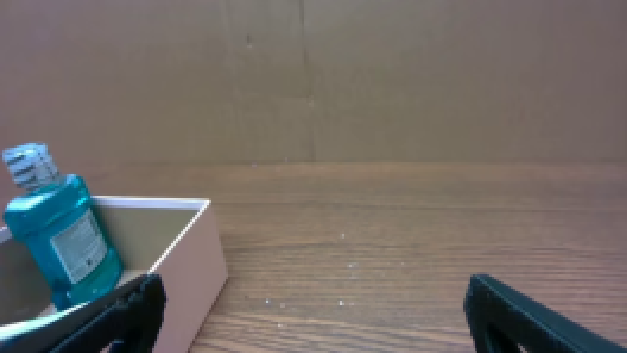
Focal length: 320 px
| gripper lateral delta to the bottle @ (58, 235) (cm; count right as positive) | -23.5 |
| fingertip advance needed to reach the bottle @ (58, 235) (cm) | 17.0 |
